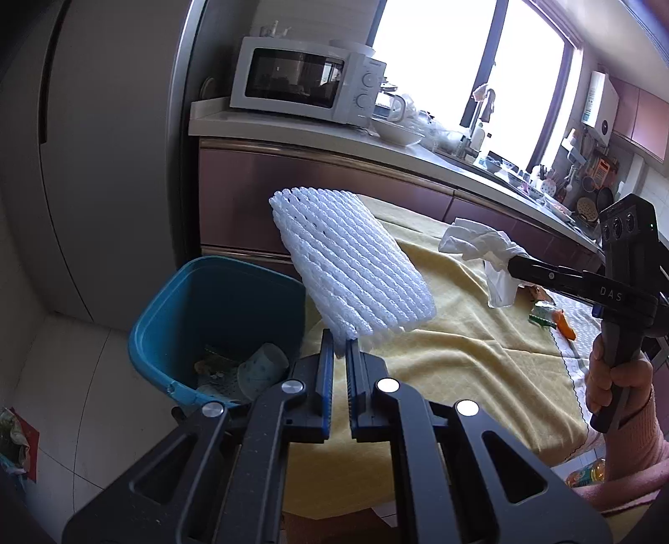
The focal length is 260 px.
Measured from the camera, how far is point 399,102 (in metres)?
0.92

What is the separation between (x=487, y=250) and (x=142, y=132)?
64.7cm

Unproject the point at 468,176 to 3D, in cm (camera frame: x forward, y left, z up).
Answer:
(67.5, -40.0, 28.7)

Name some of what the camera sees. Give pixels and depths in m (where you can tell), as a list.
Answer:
- microwave (301, 80): 0.608 m
- white foam net sleeve (351, 262)
- counter (317, 134): 0.549 m
- teal trash bin (184, 310): 0.310 m

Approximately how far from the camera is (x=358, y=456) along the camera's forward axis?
0.14 metres

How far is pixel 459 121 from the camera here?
116.0 centimetres

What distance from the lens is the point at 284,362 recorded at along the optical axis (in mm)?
364

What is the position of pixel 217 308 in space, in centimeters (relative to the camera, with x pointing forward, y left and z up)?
(35.2, 17.8, -5.5)

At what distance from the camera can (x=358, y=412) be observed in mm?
71

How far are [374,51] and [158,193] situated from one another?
81.9cm

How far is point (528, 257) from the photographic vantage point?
17.3 cm

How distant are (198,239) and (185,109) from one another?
410 millimetres

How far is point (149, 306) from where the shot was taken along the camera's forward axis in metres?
0.24

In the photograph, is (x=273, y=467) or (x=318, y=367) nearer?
(x=273, y=467)

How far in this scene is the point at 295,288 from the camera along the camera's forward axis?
334mm

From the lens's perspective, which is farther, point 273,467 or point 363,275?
point 363,275

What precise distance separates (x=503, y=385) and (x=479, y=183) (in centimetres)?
66.8

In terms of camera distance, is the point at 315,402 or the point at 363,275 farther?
the point at 363,275
